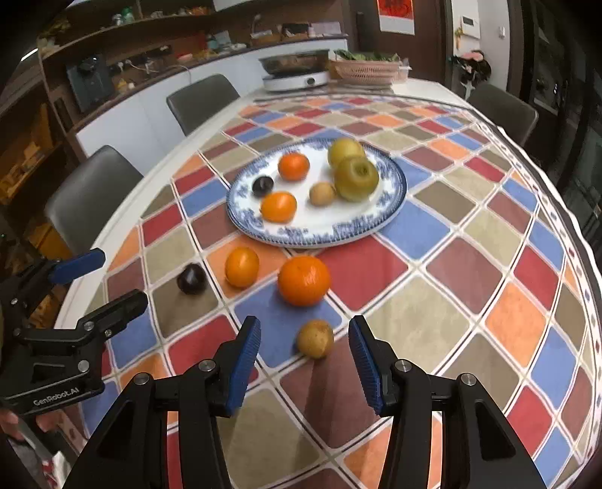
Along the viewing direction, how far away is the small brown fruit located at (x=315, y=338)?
0.143 m.

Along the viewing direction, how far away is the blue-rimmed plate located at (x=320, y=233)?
0.211 m.

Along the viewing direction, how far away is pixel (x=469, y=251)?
0.189 m.

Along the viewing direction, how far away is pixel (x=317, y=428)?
0.125 m.

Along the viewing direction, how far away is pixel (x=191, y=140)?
0.488 m.

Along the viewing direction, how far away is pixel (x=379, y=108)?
0.452 m.

